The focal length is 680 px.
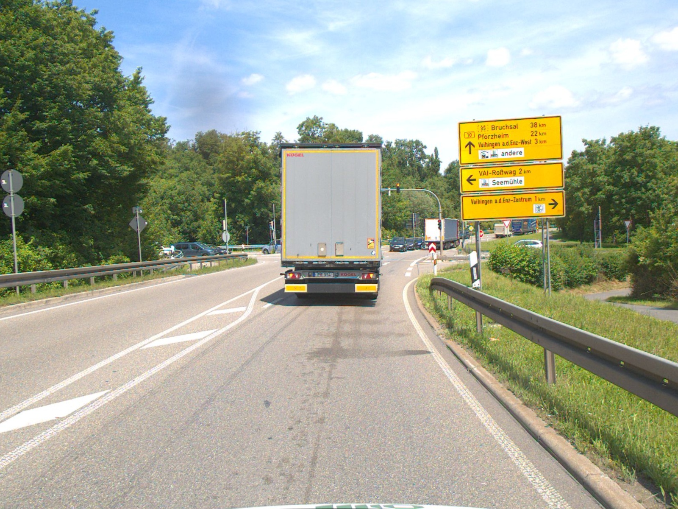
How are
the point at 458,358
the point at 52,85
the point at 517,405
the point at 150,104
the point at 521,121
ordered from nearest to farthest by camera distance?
the point at 517,405 → the point at 458,358 → the point at 521,121 → the point at 52,85 → the point at 150,104

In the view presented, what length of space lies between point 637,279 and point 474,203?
17814 mm

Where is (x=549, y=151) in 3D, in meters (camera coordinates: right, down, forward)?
(6.19, -2.88, 20.13)

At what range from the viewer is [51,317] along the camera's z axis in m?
14.4

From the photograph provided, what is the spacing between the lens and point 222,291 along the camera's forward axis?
22.4 meters

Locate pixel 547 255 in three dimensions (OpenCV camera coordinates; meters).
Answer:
(12.08, 0.05, 39.74)

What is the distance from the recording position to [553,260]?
39294 mm

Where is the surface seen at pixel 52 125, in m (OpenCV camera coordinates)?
(-9.76, -4.18, 23.20)

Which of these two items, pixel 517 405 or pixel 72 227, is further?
pixel 72 227

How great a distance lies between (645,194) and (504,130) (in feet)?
202

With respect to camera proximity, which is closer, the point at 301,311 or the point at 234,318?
the point at 234,318

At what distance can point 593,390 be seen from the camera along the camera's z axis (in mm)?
6313

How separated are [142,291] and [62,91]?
738cm

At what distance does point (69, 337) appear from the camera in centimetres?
1129

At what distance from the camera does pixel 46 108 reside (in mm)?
24470

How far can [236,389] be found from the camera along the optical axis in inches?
292

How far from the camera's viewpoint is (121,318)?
46.8ft

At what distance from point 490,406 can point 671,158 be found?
257 feet

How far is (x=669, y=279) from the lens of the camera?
92.7ft

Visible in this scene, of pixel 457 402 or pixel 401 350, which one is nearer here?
pixel 457 402

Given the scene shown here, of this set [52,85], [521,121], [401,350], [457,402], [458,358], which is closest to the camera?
[457,402]

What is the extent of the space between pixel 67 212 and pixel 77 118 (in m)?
3.61

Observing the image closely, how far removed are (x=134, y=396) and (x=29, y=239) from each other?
18296 mm
